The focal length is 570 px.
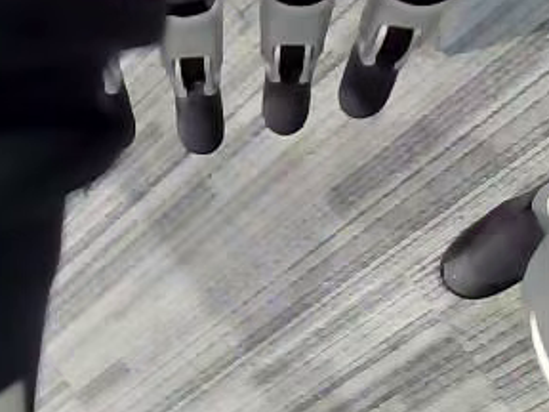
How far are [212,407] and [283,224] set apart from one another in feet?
0.79

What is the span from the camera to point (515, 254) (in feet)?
1.78

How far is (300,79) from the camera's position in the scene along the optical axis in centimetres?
16.5

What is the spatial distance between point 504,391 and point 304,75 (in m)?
0.52

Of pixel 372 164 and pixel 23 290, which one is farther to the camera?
pixel 372 164

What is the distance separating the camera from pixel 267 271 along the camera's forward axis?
0.66m

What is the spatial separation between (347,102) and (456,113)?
43.1cm

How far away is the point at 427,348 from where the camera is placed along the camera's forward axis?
600 millimetres

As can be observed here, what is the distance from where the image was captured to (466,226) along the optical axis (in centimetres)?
58.6

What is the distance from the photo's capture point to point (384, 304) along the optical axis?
0.61m

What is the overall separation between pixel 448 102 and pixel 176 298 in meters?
0.37

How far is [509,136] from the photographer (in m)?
0.57

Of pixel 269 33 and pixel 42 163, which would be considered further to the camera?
pixel 269 33

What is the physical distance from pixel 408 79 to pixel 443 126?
2.38 inches

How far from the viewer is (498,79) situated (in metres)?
0.58

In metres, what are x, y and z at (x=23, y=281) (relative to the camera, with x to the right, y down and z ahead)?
(-0.023, 0.007, 0.049)

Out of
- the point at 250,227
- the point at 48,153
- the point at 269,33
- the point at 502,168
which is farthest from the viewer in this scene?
the point at 250,227

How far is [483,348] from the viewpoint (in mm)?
582

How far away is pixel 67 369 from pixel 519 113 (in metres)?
0.61

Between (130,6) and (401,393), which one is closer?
(130,6)

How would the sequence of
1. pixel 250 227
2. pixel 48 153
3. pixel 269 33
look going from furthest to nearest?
pixel 250 227
pixel 269 33
pixel 48 153

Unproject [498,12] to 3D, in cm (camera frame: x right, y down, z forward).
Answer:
(20.3, -17.7, 57.3)

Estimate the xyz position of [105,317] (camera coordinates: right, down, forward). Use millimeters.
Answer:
(-221, 145, 723)
